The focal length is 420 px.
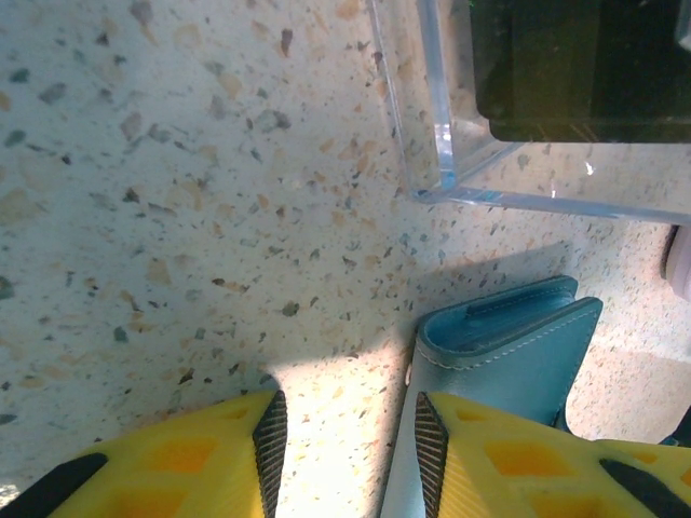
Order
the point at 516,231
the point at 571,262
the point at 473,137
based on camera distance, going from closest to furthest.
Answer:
the point at 473,137
the point at 516,231
the point at 571,262

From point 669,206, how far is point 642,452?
11.7 centimetres

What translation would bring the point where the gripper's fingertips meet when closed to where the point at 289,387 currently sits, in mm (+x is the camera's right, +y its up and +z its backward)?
(-14, 5, -1)

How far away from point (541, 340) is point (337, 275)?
0.064 m

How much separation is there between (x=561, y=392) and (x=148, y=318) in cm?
13.8

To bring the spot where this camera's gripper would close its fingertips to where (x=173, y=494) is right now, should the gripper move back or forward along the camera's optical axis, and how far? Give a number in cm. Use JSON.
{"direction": "back", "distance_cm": 3.8}

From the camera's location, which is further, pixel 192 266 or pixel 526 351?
pixel 526 351

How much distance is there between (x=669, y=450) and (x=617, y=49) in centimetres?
11.6

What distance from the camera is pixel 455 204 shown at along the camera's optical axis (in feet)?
0.332

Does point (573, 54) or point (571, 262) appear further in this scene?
point (571, 262)

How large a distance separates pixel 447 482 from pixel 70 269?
0.218 feet

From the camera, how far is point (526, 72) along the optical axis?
0.237 ft

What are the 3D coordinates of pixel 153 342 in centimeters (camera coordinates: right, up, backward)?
(-3.2, -1.4, -7.1)

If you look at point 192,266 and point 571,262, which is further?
point 571,262

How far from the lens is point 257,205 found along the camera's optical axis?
7.2 centimetres

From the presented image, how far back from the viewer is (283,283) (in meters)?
0.081

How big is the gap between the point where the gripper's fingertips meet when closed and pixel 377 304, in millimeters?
25

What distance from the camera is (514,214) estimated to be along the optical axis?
117mm

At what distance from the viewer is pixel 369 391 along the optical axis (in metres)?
0.111

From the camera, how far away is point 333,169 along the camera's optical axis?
78 mm

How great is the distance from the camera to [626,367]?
24.9cm

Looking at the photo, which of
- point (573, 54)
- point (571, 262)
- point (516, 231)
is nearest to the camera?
point (573, 54)

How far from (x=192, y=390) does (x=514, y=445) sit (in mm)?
58

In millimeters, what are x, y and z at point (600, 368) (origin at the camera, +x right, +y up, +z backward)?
(135, -58, -220)

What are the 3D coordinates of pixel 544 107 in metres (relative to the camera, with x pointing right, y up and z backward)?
(0.036, 0.027, -0.075)

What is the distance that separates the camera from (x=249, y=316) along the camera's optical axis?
0.263ft

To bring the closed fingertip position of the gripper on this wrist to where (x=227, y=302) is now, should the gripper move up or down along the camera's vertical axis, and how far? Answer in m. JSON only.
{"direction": "up", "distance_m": 0.026}
